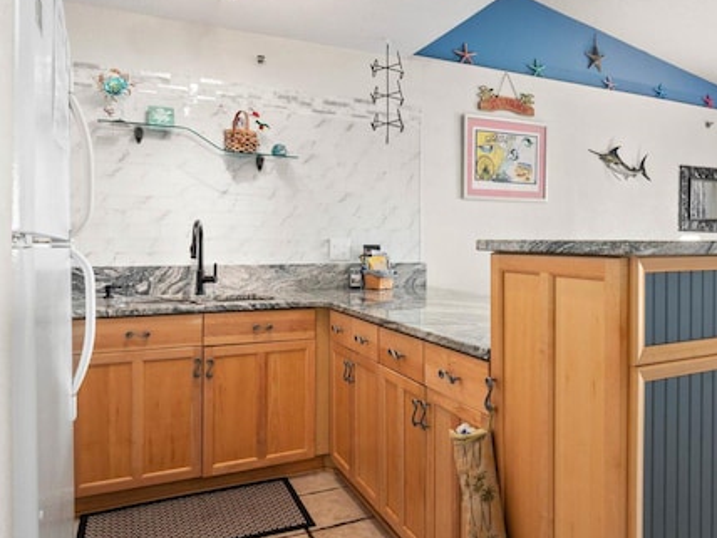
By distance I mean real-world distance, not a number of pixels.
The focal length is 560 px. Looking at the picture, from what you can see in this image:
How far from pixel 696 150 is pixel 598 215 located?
1369 mm

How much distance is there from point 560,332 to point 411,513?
107cm

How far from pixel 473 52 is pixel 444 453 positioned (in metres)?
3.10

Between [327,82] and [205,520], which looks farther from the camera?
[327,82]

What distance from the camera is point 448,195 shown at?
3.94m

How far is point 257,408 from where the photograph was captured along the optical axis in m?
2.92

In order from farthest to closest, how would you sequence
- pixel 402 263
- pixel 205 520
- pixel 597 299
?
1. pixel 402 263
2. pixel 205 520
3. pixel 597 299

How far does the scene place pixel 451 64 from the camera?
3916 millimetres

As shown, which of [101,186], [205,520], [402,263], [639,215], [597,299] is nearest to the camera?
[597,299]

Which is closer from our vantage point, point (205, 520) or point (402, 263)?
point (205, 520)

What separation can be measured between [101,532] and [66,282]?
1.44 meters

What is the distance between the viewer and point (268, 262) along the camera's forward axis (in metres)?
3.50

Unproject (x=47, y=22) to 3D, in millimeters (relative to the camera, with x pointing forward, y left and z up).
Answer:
(1203, 629, 505)

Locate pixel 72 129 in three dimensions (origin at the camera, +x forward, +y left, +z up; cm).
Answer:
(310, 149, 74)

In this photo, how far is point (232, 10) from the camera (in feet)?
10.3

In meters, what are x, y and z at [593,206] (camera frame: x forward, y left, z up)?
(4.45, -1.94, 0.51)

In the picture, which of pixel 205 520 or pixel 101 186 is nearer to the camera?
pixel 205 520

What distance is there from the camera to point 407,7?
3.04 metres

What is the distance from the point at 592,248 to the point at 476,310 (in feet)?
4.36

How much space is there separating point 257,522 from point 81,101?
234cm

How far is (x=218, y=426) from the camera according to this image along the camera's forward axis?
9.35ft

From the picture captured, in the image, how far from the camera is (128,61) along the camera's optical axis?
10.6 ft

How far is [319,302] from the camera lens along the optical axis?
2.97 m
